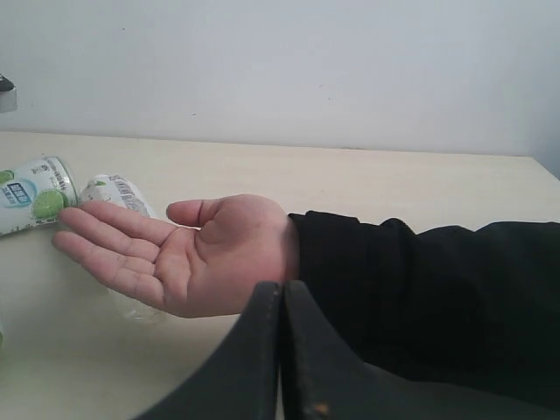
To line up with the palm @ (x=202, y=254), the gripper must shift left.
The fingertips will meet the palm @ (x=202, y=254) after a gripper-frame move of 46 mm to the left, 58 mm down and 139 mm forward.
